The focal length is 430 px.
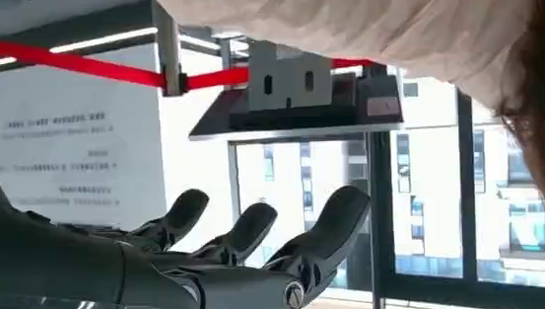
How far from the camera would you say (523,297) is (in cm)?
284.0

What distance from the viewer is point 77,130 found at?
10.960ft

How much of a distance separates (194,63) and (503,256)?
8.836 ft

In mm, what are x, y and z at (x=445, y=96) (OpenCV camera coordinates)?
(1269, -427, 3177)

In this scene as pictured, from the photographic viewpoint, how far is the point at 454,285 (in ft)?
10.010

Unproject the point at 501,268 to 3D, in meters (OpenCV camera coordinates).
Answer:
(1.566, 0.780, 2.974)

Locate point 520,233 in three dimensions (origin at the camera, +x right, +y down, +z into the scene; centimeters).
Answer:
(168.4, 53.7, 294.7)

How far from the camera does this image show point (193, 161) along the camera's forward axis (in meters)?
3.288

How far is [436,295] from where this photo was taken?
3.101 m

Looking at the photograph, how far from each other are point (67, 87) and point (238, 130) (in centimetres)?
284.6

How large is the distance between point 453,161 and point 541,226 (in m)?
0.691

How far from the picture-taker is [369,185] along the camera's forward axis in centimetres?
333.5

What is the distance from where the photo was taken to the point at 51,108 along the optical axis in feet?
11.250

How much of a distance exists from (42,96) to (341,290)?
115.82 inches

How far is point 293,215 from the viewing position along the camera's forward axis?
11.610 ft

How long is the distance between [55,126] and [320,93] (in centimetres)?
308.2

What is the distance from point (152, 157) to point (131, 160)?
19.2 centimetres

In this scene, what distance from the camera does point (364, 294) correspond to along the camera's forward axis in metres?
3.411
